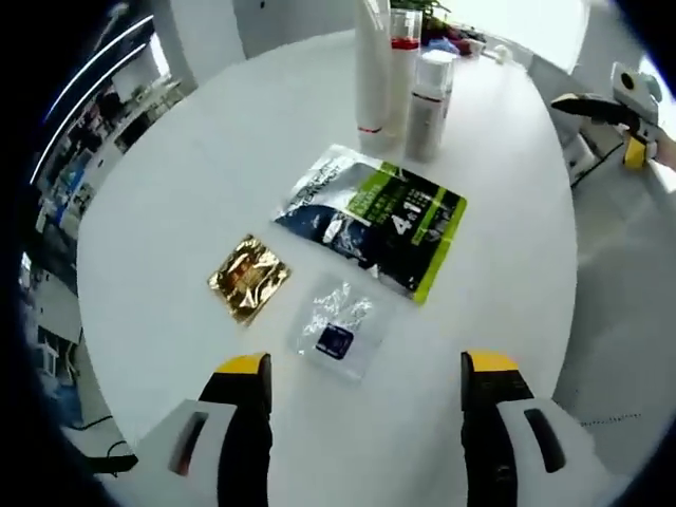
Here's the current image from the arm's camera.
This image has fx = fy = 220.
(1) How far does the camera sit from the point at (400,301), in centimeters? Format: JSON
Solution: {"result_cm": 16.5}
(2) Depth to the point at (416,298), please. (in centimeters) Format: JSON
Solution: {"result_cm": 16.5}
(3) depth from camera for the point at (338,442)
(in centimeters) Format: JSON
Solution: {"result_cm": 12.1}
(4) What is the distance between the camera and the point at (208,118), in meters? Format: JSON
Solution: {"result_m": 0.324}
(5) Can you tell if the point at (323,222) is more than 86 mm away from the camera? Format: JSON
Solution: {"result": true}
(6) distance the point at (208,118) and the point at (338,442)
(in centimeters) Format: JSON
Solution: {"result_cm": 57.0}
